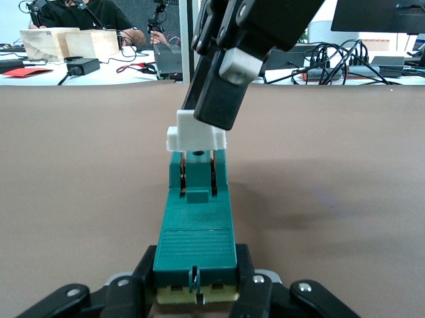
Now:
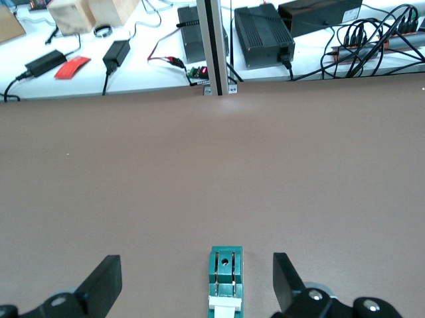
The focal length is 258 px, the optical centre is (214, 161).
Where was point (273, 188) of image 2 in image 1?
[260, 135]
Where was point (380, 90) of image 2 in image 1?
[353, 89]
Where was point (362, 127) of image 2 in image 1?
[347, 104]
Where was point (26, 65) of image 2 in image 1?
out of view
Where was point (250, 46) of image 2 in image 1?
hidden
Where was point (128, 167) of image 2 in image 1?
[66, 122]
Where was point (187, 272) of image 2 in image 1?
[129, 205]
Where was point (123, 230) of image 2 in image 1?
[32, 167]
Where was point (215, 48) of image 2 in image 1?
[191, 25]
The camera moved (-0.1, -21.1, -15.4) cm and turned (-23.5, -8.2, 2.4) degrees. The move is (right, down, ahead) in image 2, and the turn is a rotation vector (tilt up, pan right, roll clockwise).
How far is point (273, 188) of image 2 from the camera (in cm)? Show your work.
Match in image 1: (260, 135)
Lens distortion: small
With the camera's turn undone = (260, 135) rotated by (23.5, 8.2, -2.4) degrees = (306, 9)
Shift in y = 9 - 188 = -179 px
Pixels from centre = 9 - 161 = -152 px
Depth = (focal length · move down - pixels from centre · move ahead) / shift = (258 · (-21.1) - (-152) · (-15.4)) / (-179) = (-5443.8 - 2340.8) / (-179) = -7784.6 / (-179) = 43.5 cm
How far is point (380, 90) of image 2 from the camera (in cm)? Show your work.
Match in image 1: (353, 89)
Lens distortion: small
With the camera's turn undone = (353, 89) rotated by (23.5, 8.2, -2.4) degrees = (445, -77)
Shift in y = -77 - 90 = -167 px
Pixels from centre = -77 - 161 = -238 px
Depth = (focal length · move down - pixels from centre · move ahead) / shift = (258 · (-21.1) - (-238) · (-15.4)) / (-167) = (-5443.8 - 3665.2) / (-167) = -9109 / (-167) = 54.5 cm
